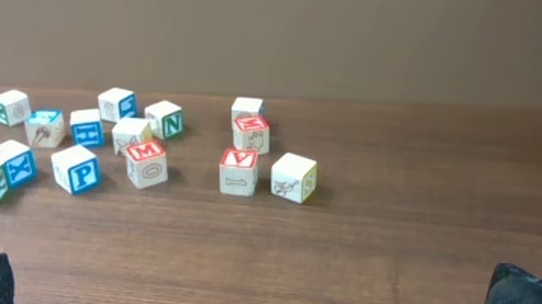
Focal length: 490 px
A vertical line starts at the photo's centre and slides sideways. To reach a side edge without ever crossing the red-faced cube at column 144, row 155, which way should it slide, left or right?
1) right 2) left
1
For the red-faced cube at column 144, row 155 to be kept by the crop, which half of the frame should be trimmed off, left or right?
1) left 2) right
2
